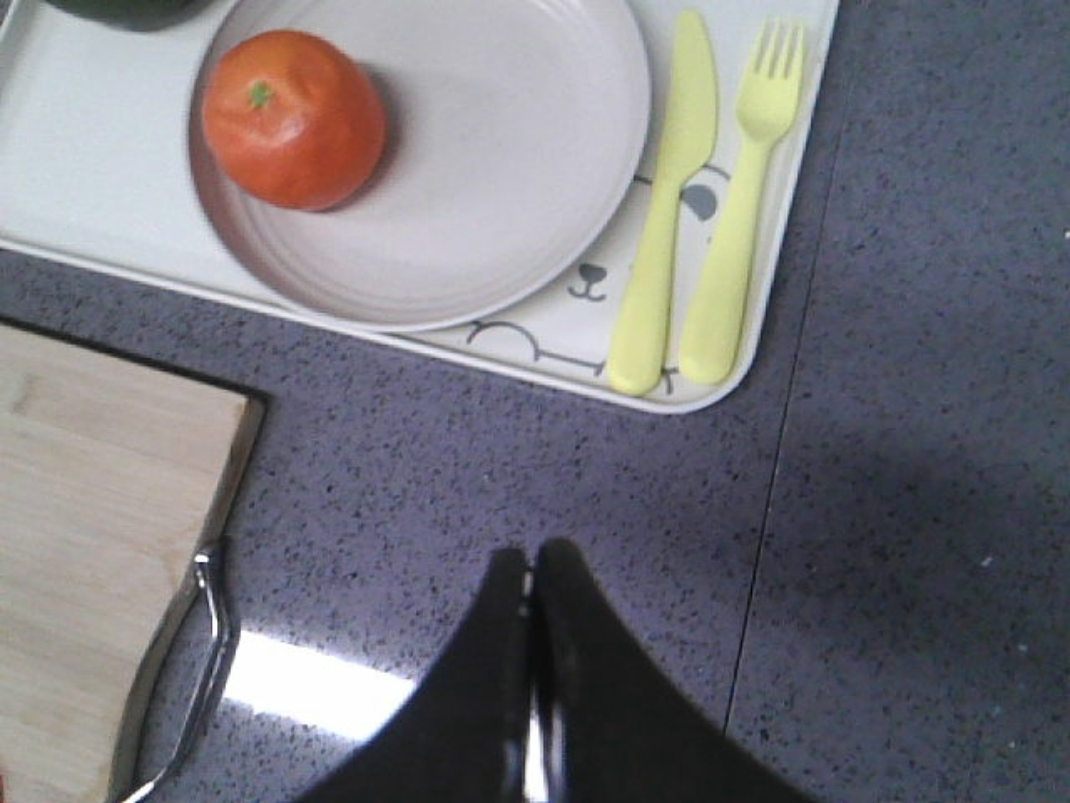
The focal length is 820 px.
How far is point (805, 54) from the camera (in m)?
0.351
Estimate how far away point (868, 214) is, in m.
0.341
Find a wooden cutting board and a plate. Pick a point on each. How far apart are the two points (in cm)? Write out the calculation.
Wooden cutting board: at (124, 452), depth ≈ 34.1 cm
Plate: at (519, 99), depth ≈ 37.1 cm
Gap across the image ≈ 22.4 cm
Depth gap = 37.1 - 34.1 = 3.0 cm
Distance = sqrt(gap across the image^2 + depth gap^2) = sqrt(22.4^2 + 3.0^2) = 22.6 cm
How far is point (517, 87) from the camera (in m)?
0.373
